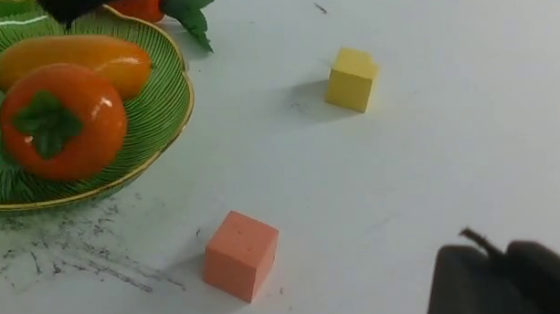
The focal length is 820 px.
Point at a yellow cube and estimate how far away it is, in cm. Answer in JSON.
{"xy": [355, 69], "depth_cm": 65.7}
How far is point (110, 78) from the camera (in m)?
0.61
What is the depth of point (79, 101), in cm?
56.1
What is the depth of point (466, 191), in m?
0.61
